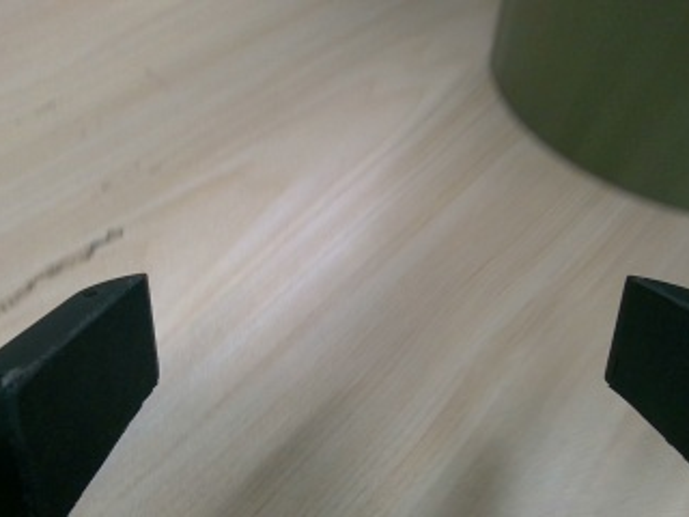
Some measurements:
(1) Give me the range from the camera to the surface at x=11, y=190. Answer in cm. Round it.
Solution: ~18 cm.
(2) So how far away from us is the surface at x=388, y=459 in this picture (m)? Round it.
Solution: ~0.13 m.
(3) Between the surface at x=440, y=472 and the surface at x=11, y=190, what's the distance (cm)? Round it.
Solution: ~19 cm.
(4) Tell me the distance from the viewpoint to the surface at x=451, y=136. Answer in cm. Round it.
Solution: ~20 cm.
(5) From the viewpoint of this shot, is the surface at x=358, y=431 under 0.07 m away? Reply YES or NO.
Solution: NO.
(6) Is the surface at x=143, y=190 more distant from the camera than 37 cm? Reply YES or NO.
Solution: NO.
